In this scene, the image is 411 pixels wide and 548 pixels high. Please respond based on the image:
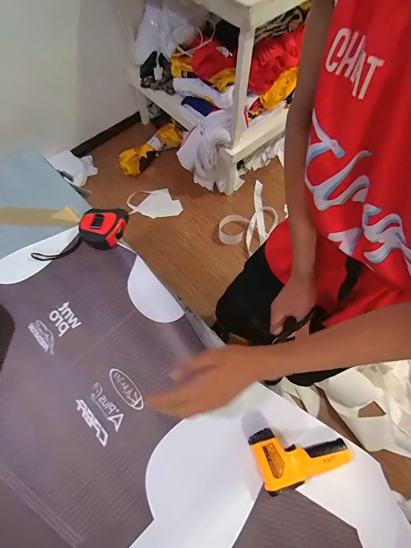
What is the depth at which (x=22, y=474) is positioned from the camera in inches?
18.28

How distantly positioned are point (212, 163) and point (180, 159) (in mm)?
146

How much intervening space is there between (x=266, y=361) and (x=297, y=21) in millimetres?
1404

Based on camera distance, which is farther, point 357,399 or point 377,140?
point 357,399

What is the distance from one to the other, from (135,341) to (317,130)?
454mm

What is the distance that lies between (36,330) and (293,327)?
47.6 cm

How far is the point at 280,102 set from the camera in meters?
1.314

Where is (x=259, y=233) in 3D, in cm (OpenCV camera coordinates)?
(27.1, -20.3, 146.6)

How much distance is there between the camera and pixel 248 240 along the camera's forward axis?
1.446 m

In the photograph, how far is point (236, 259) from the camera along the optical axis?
1.406 metres

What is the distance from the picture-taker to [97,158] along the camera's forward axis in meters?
1.712

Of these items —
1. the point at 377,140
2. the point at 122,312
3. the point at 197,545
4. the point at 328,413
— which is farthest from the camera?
the point at 328,413

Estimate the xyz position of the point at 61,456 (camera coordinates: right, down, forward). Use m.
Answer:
(-0.238, 0.302, 0.487)

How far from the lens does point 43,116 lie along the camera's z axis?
138.7cm

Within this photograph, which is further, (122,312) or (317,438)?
(122,312)

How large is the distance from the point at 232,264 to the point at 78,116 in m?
1.128

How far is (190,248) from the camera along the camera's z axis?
4.688 ft

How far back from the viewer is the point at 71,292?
0.600 meters

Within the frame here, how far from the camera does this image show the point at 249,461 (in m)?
0.487

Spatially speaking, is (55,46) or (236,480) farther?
(55,46)

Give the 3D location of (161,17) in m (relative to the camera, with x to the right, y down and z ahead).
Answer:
(-0.192, -1.126, 1.293)

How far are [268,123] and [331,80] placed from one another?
1.207 metres

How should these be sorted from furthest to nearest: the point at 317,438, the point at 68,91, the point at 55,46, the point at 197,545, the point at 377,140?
the point at 68,91 → the point at 55,46 → the point at 317,438 → the point at 197,545 → the point at 377,140
